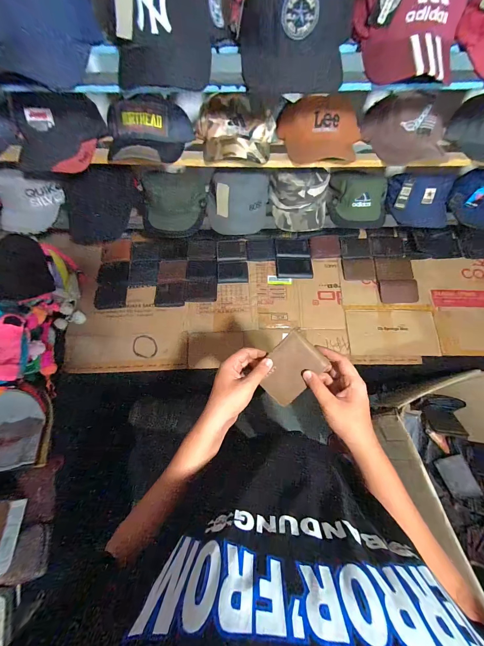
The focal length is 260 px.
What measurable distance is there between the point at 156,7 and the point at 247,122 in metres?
0.25

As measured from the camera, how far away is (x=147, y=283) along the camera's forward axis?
981mm

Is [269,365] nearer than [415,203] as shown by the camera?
Yes

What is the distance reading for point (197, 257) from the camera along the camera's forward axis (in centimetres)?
100.8

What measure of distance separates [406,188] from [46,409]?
131.1 centimetres

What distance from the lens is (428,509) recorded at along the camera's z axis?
662 millimetres

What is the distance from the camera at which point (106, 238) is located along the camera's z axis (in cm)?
96.7

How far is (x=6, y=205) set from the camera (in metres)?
0.76

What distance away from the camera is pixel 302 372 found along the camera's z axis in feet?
1.42

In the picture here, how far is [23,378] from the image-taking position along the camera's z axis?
2.581 ft

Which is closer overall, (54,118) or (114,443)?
(54,118)

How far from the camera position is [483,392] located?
822 millimetres

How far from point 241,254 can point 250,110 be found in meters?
0.47

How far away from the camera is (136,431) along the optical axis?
2.977ft

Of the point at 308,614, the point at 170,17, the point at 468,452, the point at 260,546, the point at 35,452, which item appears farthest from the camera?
the point at 468,452

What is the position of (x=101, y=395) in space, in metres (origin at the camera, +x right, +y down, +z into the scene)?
(-0.475, 0.244, 0.884)

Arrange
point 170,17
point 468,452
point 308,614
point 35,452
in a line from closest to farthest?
point 308,614 < point 170,17 < point 35,452 < point 468,452

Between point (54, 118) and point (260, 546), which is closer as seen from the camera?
point (260, 546)

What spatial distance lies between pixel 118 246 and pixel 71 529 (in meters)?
0.92

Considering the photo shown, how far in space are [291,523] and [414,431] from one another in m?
0.79

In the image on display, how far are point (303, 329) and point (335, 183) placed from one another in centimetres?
47.1

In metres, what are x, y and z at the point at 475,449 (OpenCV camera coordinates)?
(0.727, 0.395, 0.812)

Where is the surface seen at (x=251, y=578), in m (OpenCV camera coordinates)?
(0.007, 0.194, 0.198)
